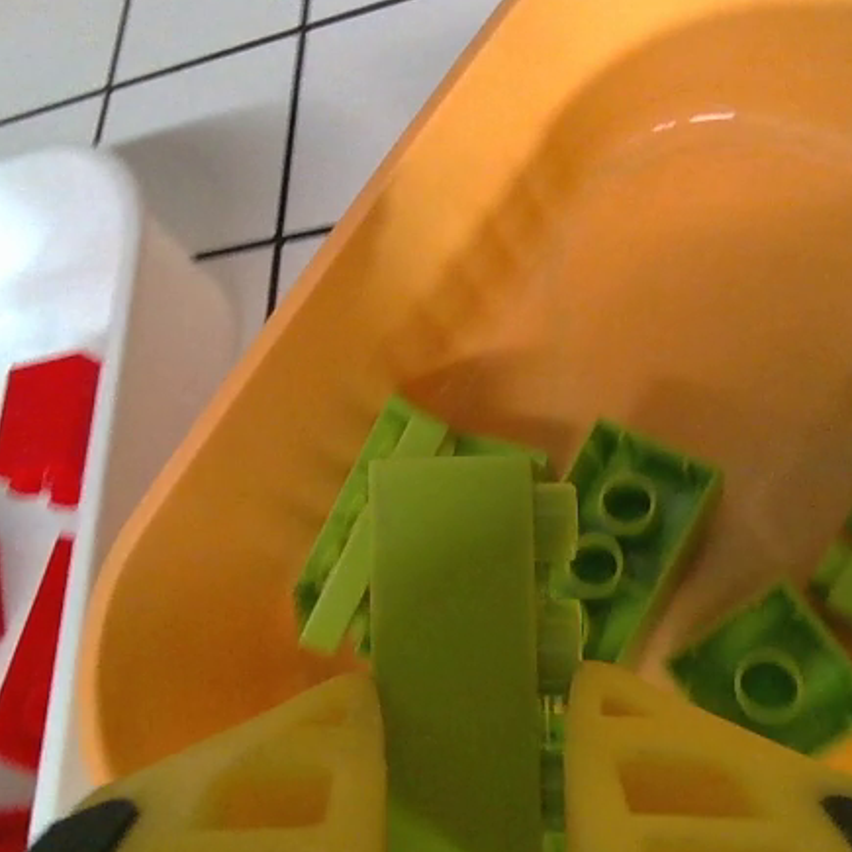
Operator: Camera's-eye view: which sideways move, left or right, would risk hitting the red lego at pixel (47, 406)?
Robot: left
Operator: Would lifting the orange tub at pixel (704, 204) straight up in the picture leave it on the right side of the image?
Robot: yes
